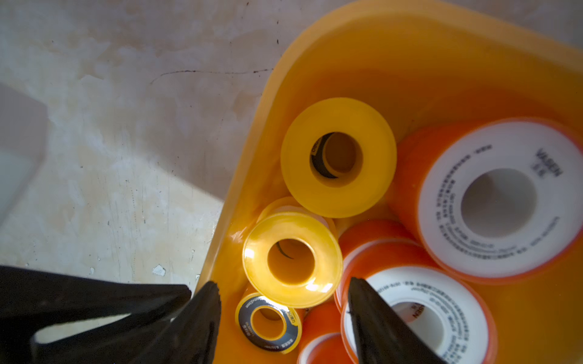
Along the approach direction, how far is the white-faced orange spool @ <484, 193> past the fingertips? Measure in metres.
0.029 metres
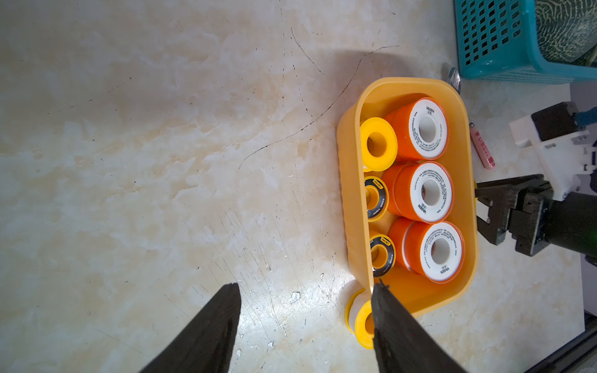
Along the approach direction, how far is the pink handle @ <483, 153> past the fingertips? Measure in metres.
0.262 metres
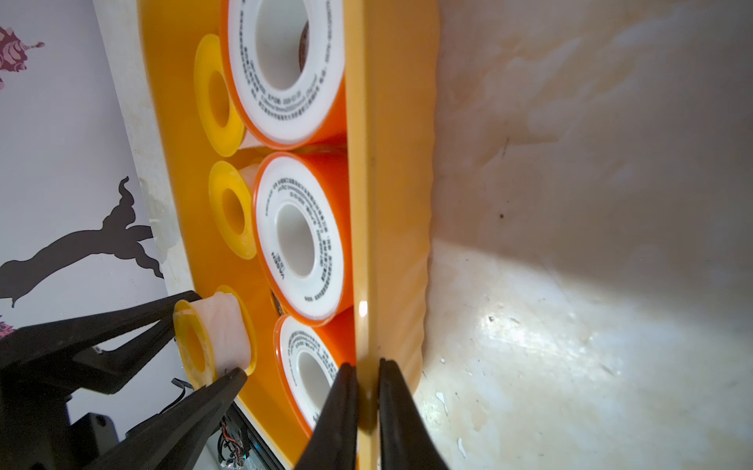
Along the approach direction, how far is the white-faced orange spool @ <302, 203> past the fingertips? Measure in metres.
0.038 metres
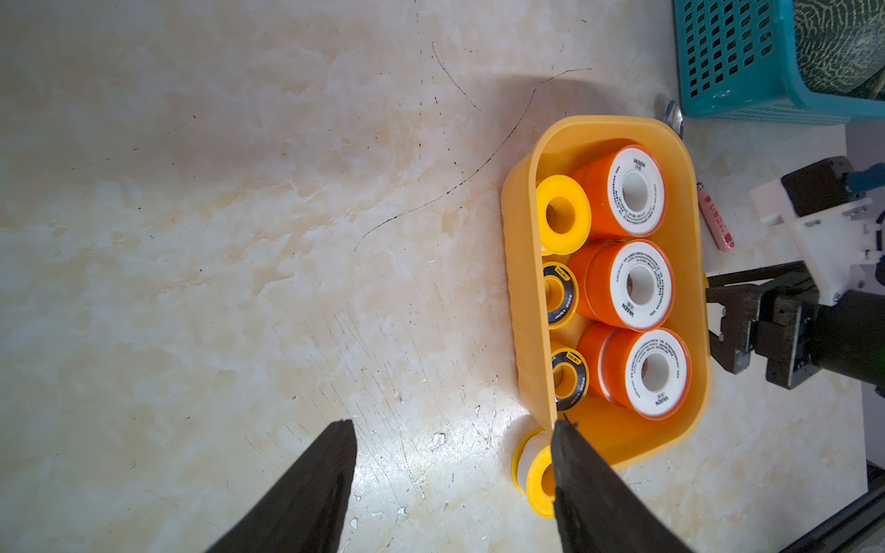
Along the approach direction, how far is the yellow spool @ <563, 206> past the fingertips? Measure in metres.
0.177 metres
